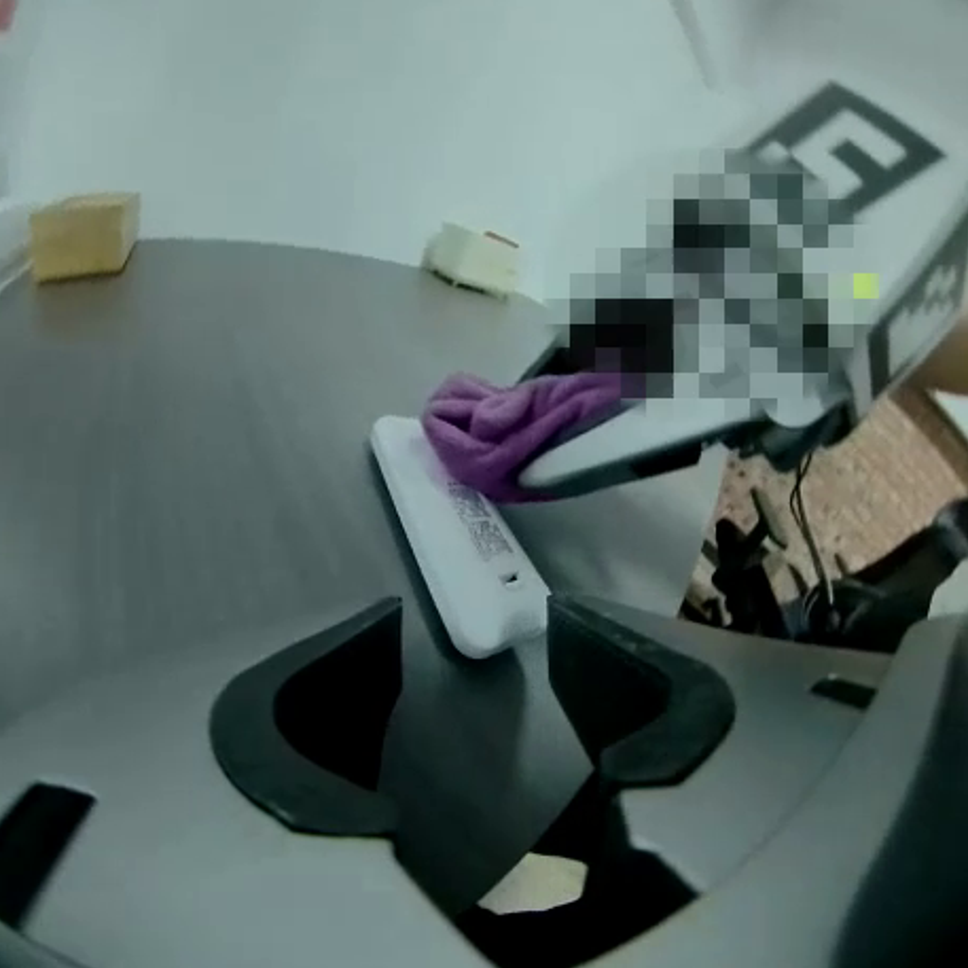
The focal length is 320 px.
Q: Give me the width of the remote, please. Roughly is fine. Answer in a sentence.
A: The remote is roughly 41 millimeters across.
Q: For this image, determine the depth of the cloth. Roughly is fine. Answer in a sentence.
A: Seen from the camera, the cloth lies at a depth of 127 millimeters.
